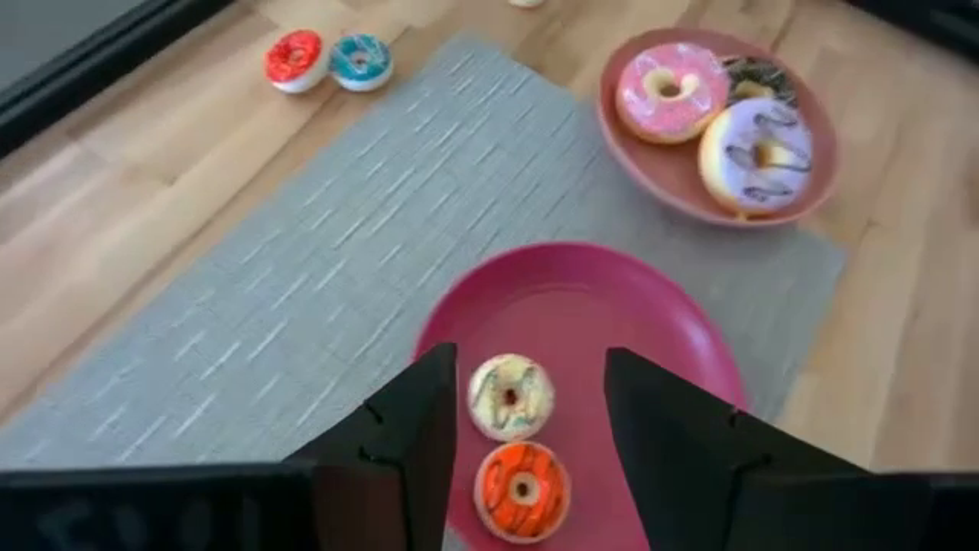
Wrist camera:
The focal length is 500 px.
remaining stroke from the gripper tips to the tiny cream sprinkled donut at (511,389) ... 15 cm
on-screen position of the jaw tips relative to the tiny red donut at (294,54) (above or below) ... below
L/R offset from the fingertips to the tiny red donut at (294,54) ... left by 16 cm
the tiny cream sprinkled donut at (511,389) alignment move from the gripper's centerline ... left by 0 cm / down by 10 cm
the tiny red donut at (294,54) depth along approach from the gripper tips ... 30 cm
